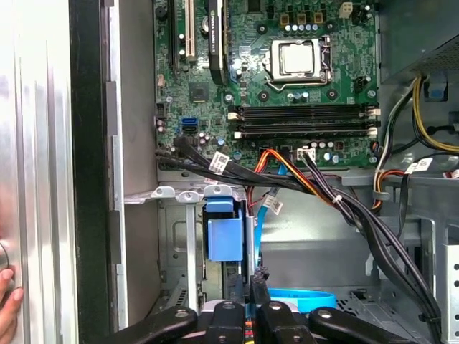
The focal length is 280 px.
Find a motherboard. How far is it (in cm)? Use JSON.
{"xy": [257, 75], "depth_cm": 31.4}
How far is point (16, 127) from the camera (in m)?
0.342
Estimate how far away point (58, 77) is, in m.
0.339
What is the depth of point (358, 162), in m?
0.313
